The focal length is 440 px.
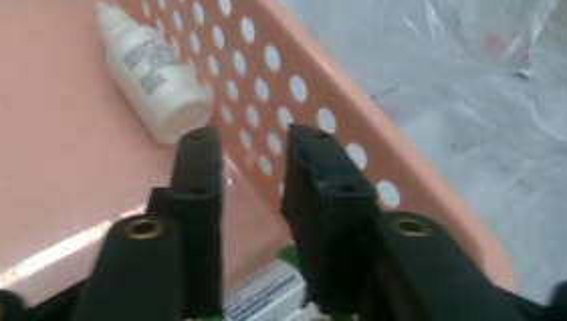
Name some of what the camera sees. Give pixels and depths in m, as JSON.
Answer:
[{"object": "white dropper bottle", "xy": [150, 71], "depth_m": 0.186}]

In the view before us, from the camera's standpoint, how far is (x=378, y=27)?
0.278 metres

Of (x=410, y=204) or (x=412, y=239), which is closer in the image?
(x=412, y=239)

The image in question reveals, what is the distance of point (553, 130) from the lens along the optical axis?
26.5 centimetres

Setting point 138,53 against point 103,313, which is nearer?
point 103,313

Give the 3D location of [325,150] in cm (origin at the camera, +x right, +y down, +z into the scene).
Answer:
(0.9, -0.2, 10.3)

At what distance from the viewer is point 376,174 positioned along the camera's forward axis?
0.444 feet

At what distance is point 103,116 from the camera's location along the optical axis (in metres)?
0.202

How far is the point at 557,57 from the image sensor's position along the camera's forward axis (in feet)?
0.984

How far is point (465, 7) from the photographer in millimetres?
305

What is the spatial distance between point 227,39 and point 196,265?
0.110m

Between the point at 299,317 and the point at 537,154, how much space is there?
0.181 meters

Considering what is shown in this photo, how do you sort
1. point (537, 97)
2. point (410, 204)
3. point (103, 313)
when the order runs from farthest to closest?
point (537, 97) > point (410, 204) > point (103, 313)

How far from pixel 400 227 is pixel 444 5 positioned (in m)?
0.259

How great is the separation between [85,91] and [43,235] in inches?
3.00

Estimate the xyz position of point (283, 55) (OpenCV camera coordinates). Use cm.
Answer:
(-0.1, -3.5, 14.8)

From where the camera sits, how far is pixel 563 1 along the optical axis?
0.332 metres

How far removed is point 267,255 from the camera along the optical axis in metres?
0.185
